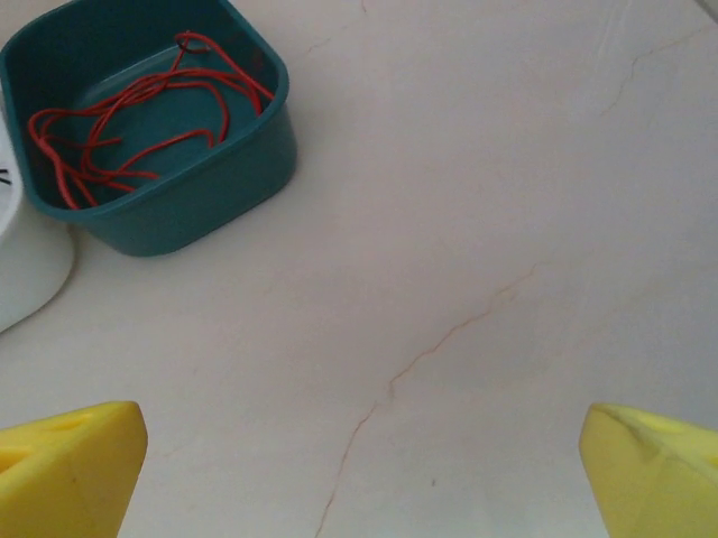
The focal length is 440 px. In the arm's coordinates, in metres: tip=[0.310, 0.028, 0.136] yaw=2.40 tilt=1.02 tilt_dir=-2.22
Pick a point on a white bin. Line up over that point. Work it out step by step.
White bin: pixel (36, 243)
Spot straight below the gripper: (404, 485)
Gap right in the image ≈ -0.203 m
Gap up in the image ≈ 0.123 m
Image right, in the arm's axes = (cos(yaw), sin(yaw)) = (cos(2.40), sin(2.40)) = (-0.737, 0.675)
Image up, in the arm's axes = (-sin(yaw), cos(yaw)) = (-0.675, -0.737)
Move = gap right × image right + gap up × image up = -0.203 × (-0.737, 0.675) + 0.123 × (-0.675, -0.737) = (0.067, -0.228) m
New position = tip + move = (0.310, 0.028) + (0.067, -0.228) = (0.377, -0.200) m
Length of the move = √(0.067² + (-0.228)²) = 0.238 m
Lined up to begin with (within 0.02 m)? 0.238 ≥ 0.02, so no
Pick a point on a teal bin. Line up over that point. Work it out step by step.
Teal bin: pixel (85, 49)
Spot straight below the gripper: (404, 485)
Gap right in the image ≈ -0.248 m
Gap up in the image ≈ 0.327 m
Image right, in the arm's axes = (cos(yaw), sin(yaw)) = (cos(2.40), sin(2.40)) = (-0.737, 0.675)
Image up, in the arm's axes = (-sin(yaw), cos(yaw)) = (-0.675, -0.737)
Move = gap right × image right + gap up × image up = -0.248 × (-0.737, 0.675) + 0.327 × (-0.675, -0.737) = (-0.038, -0.408) m
New position = tip + move = (0.310, 0.028) + (-0.038, -0.408) = (0.272, -0.380) m
Length of the move = √((-0.038)² + (-0.408)²) = 0.410 m
Lined up to begin with (within 0.02 m)? 0.410 ≥ 0.02, so no
